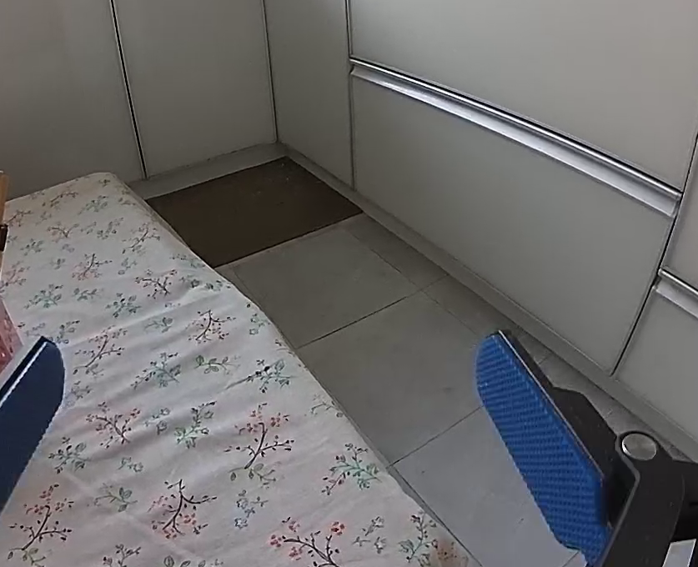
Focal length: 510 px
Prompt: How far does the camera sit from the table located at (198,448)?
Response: 41.1 cm

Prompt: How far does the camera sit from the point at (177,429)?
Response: 42.5 cm

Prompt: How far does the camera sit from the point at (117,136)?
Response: 115.8 cm

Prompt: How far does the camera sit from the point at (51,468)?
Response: 37.8 cm

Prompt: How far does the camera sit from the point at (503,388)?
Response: 11.1 cm

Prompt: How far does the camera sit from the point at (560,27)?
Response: 57.8 cm

